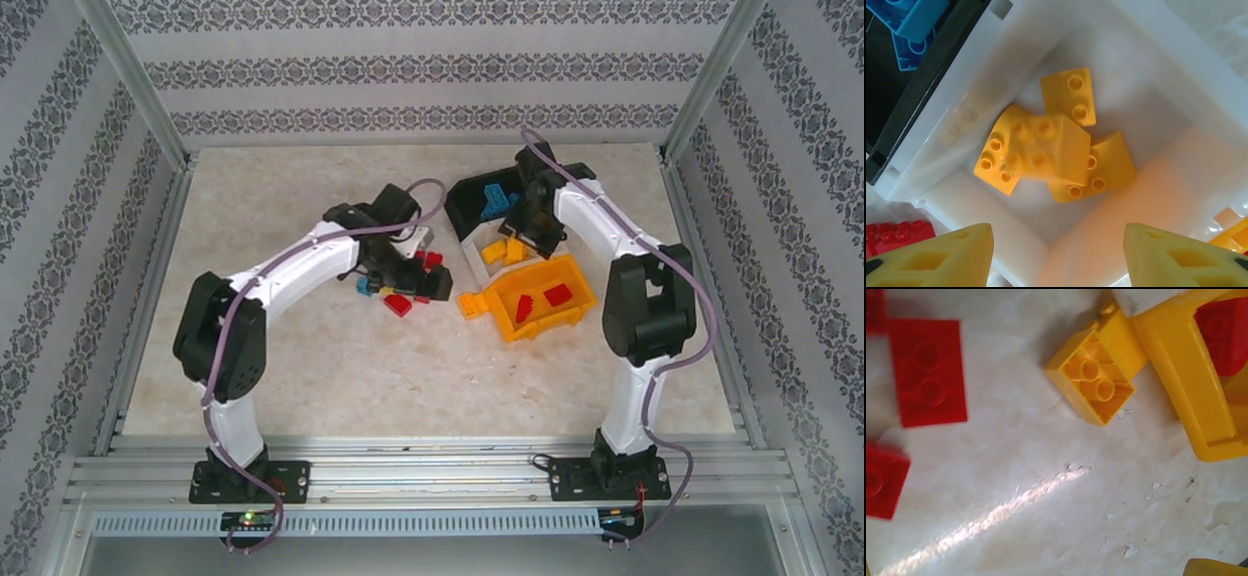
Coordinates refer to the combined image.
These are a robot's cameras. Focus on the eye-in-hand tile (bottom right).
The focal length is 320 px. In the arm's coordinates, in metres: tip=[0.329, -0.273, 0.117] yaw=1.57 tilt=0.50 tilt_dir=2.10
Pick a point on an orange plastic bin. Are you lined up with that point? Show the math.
Orange plastic bin: at (1197, 383)
Where the gripper would land: (951, 481)
Gap right in the image ≈ 0.139 m
Gap up in the image ≈ 0.058 m
Image right, in the arm's axes = (cos(yaw), sin(yaw)) = (cos(1.57), sin(1.57)) = (0.001, 1.000)
Image up, in the arm's axes = (-sin(yaw), cos(yaw)) = (-1.000, 0.001)
Move = gap right · image right + gap up · image up = 0.139 · (0.001, 1.000) + 0.058 · (-1.000, 0.001) = (-0.058, 0.139) m
Goal = tip + move = (0.329, -0.273) + (-0.058, 0.139) = (0.271, -0.134) m
Length of the move = √((-0.058)² + 0.139²) = 0.151 m
Lined up (within 0.02 m)? 0.151 ≥ 0.02, so no
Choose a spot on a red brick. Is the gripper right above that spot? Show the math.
Red brick: at (1225, 330)
Where the gripper would land: (951, 481)
Gap right in the image ≈ 0.173 m
Gap up in the image ≈ 0.091 m
Image right, in the arm's axes = (cos(yaw), sin(yaw)) = (cos(1.57), sin(1.57)) = (0.001, 1.000)
Image up, in the arm's axes = (-sin(yaw), cos(yaw)) = (-1.000, 0.001)
Move = gap right · image right + gap up · image up = 0.173 · (0.001, 1.000) + 0.091 · (-1.000, 0.001) = (-0.091, 0.173) m
Goal = tip + move = (0.329, -0.273) + (-0.091, 0.173) = (0.238, -0.100) m
Length of the move = √((-0.091)² + 0.173²) = 0.195 m
Lined up (within 0.02 m)? 0.195 ≥ 0.02, so no
